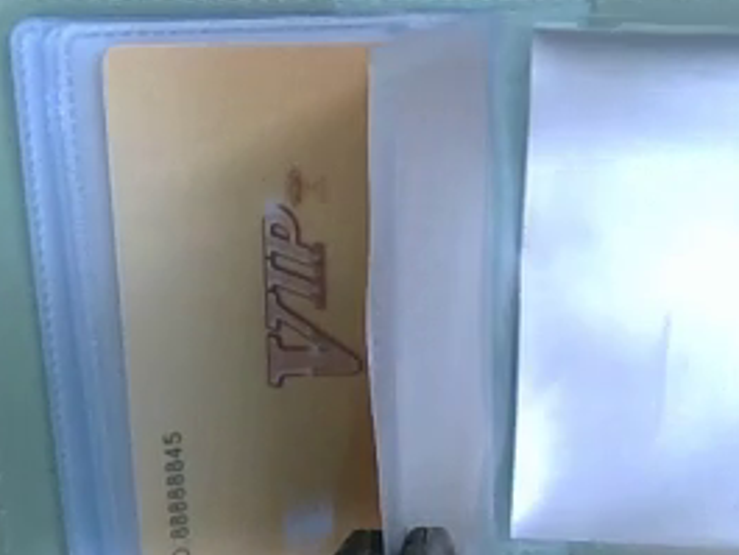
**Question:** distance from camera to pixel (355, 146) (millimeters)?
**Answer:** 174 mm.

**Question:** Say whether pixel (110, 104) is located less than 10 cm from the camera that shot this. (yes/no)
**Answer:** No.

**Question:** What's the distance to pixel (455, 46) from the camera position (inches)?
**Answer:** 6.8 in.

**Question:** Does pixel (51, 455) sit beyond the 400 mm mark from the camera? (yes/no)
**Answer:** No.

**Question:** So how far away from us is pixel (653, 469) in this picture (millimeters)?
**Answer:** 185 mm.

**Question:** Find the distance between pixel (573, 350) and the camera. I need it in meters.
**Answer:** 0.184 m.

